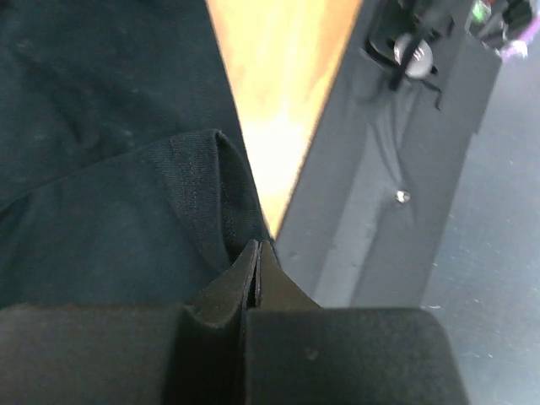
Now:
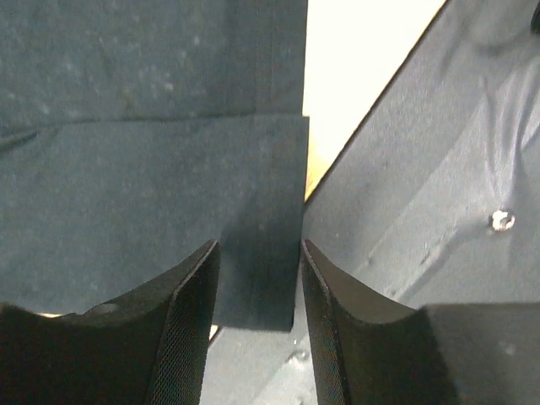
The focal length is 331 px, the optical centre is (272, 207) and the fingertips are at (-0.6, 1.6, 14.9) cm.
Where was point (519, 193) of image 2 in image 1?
[405, 177]
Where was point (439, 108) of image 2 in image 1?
[347, 136]
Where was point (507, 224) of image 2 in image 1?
[407, 197]
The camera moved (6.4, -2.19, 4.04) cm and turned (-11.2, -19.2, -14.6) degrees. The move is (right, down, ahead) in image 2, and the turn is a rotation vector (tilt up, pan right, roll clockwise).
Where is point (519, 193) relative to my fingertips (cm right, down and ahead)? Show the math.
Match in image 1: (405, 177)
Lens distortion: small
With the camera's turn undone = (405, 177) rotated by (11.2, 19.2, 14.6) degrees = (581, 156)
Parallax in x = 581 − 519 = 62 px
Pixels from centre = 581 − 272 = 309 px
Depth = (focal length × move right − pixels from centre × move ahead) / parallax = (331 × 6.4 − 309 × 4.04) / 62 = (2118.4 − 1248.36) / 62 = 870.04 / 62 = 14.0 cm
Right of the camera ≈ 10.6 cm
Down from the camera ≈ -0.6 cm
Offset = (right, down, depth) − fingertips = (10.6, -0.6, 14.0) − (-0.6, 1.6, 14.9) = (11.2, -2.2, -0.9) cm
Between the fingers? no
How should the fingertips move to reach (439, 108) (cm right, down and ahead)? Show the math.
Match in image 1: (347, 136)
Lens distortion: small
With the camera's turn undone = (347, 136) rotated by (11.2, 19.2, 14.6) degrees = (518, 89)
Parallax in x = 518 − 439 = 79 px
Pixels from centre = 518 − 272 = 246 px
Depth = (focal length × move right − pixels from centre × move ahead) / parallax = (331 × 6.4 − 246 × 4.04) / 79 = (2118.4 − 993.84) / 79 = 1124.56 / 79 = 14.2 cm
Right of the camera = (x − centre x) × depth / focal length = (439 − 272) × 14.2 / 331 = 7.2 cm
Down from the camera = (y − centre y) × depth / focal length = (108 − 207) × 14.2 / 331 = -4.2 cm
Offset = (right, down, depth) − fingertips = (7.2, -4.2, 14.2) − (-0.6, 1.6, 14.9) = (7.8, -5.8, -0.7) cm
Between the fingers? no
